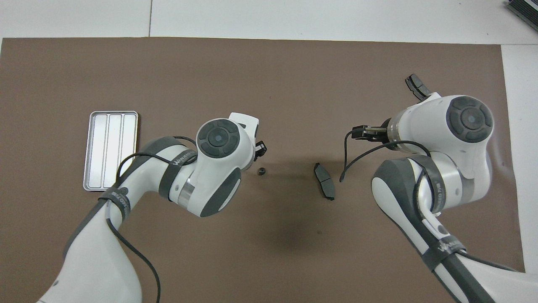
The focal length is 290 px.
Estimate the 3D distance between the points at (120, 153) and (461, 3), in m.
1.201
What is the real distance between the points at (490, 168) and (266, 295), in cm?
64.2
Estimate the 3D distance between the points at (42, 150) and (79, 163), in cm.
13.2
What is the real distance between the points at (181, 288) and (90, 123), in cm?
56.7
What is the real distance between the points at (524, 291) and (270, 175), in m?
0.617
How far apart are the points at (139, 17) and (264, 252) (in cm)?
84.3
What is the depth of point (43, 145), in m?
0.878
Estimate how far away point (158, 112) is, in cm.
89.2
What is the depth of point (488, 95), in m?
0.906
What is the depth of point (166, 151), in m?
0.507
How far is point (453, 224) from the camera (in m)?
0.853
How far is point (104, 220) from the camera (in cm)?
41.7
